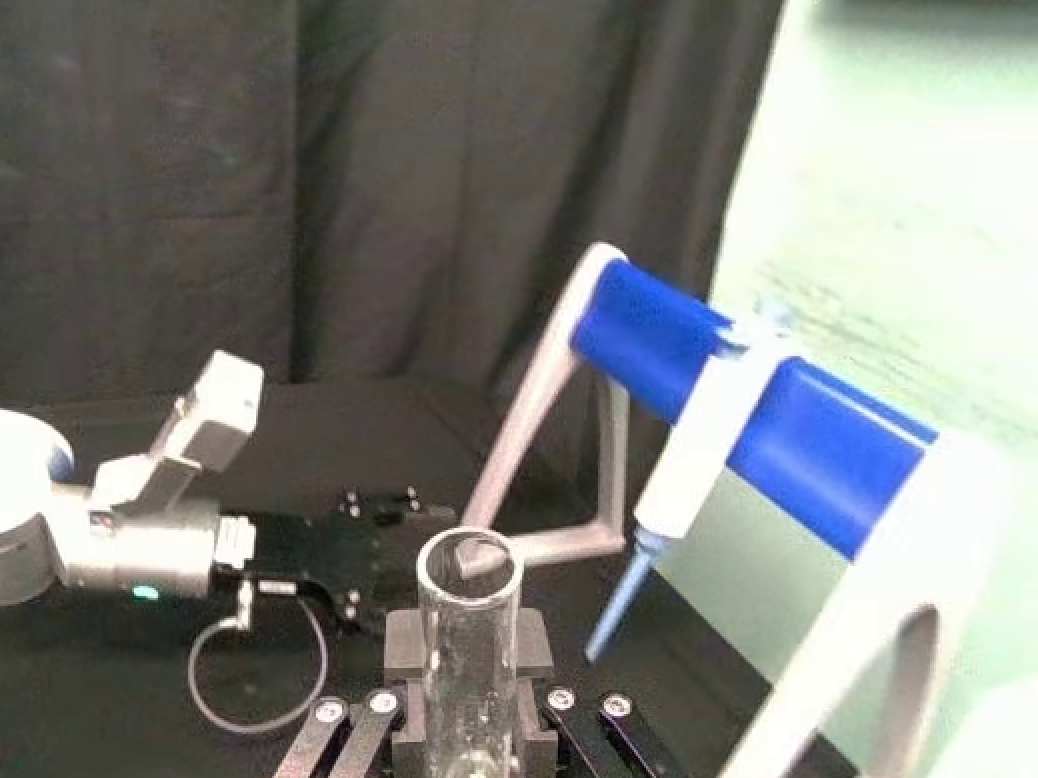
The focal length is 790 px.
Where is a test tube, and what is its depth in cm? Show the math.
Location: (471, 613)
Edge pixels: (425, 661), (515, 661)
Size in pixels = 515 - 425 = 90 px
Actual size: about 1.8 cm
Distance from the camera = focal length * actual size / size in pixels = 790 * 1.8 / 90 = 15.8 cm
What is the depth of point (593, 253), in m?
0.554
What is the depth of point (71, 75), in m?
0.685
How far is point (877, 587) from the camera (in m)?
0.341
